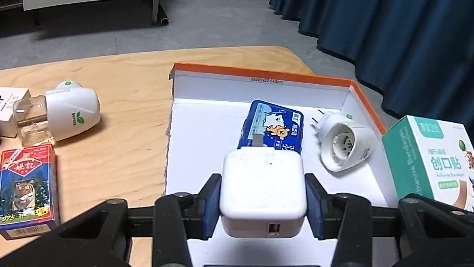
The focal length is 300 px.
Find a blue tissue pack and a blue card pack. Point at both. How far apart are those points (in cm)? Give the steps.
Blue tissue pack: at (273, 129), depth ≈ 29.3 cm
Blue card pack: at (27, 193), depth ≈ 18.6 cm
Difference in the image plane ≈ 21.0 cm
Depth difference = 29.3 − 18.6 = 10.7 cm
Total distance = √(difference in the image plane² + depth difference²) = √(21.0² + 10.7²) = 23.6 cm
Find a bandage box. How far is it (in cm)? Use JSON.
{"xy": [436, 167], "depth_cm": 16.1}
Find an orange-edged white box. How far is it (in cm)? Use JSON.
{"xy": [364, 99], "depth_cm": 35.6}
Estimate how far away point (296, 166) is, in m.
0.144
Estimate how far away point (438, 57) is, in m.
0.946
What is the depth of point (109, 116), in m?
0.305
